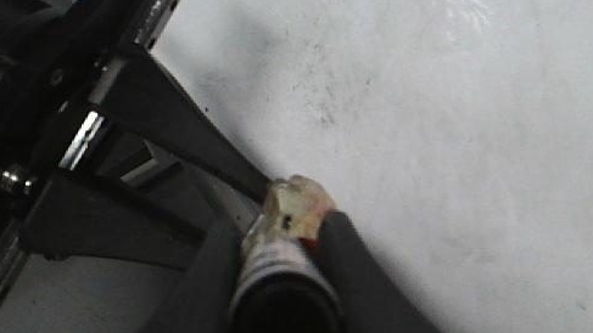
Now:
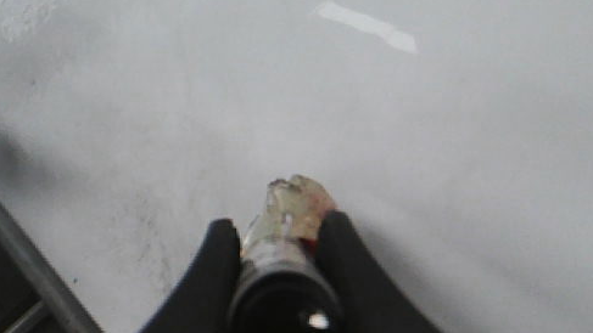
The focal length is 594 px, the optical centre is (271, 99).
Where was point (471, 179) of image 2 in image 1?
out of view
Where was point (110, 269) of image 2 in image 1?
[253, 96]
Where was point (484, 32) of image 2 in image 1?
out of view
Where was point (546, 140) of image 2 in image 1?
out of view
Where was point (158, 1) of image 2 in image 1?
out of view
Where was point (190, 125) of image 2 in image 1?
out of view
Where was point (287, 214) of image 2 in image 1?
moved
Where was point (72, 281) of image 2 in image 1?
[203, 109]
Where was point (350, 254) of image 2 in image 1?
on the gripper
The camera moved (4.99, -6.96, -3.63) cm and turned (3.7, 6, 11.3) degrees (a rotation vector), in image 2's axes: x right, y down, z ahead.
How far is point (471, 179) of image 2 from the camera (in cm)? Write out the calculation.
Same point in image 1: out of view, so can't triangulate
Depth: about 18.9 cm
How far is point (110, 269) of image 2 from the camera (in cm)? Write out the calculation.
Same point in image 1: (253, 96)
Lens distortion: small
Corrected for the turn = (253, 96) rotated by (-3.7, -6, -11.3) degrees = (194, 144)
Disparity in y = 144 - 269 = -125 px
Pixels from centre = 144 - 99 = 45 px
Depth = (focal length * move down - pixels from centre * move ahead) / disparity = (594 * (-6.96) - 45 * (-3.63)) / (-125) = (-4134.24 - (-163.35)) / (-125) = -3970.89 / (-125) = 31.8 cm
